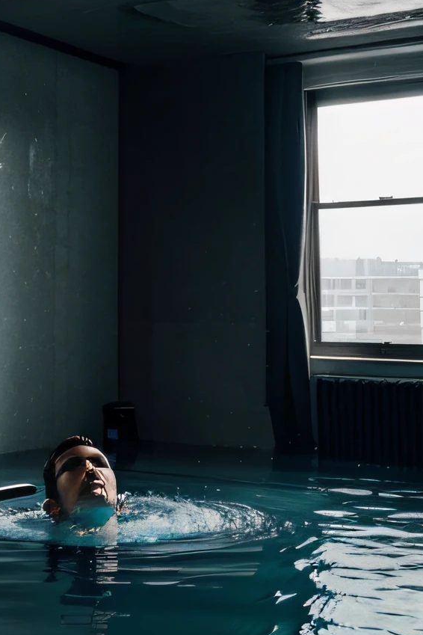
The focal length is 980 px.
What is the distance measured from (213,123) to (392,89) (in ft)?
4.53

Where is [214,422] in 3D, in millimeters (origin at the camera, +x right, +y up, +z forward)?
(17, -800, 7612)

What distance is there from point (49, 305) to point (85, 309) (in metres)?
0.45

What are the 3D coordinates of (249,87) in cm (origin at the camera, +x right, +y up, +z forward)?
(30, 176, 746)

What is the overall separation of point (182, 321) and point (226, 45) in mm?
2145

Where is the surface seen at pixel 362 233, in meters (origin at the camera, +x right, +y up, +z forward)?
(1.12, 0.63, 7.37)

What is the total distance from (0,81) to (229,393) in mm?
2879

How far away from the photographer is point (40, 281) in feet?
23.4

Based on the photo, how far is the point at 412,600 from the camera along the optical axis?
3.32 m

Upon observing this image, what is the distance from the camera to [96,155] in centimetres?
775

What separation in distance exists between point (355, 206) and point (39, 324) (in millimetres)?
2505

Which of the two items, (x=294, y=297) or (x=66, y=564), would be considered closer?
(x=66, y=564)

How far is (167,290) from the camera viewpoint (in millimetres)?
7803

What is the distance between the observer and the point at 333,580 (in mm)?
3555

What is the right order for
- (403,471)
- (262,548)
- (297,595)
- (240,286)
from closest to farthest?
(297,595) → (262,548) → (403,471) → (240,286)

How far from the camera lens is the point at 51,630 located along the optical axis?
2.95 meters

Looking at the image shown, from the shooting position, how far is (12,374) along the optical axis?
6.87 metres

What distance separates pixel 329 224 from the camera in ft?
24.6

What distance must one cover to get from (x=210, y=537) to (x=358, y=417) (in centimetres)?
295

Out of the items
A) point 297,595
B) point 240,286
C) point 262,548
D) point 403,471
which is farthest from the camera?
point 240,286

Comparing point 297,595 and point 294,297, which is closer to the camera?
point 297,595

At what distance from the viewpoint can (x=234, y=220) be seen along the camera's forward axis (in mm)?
7560
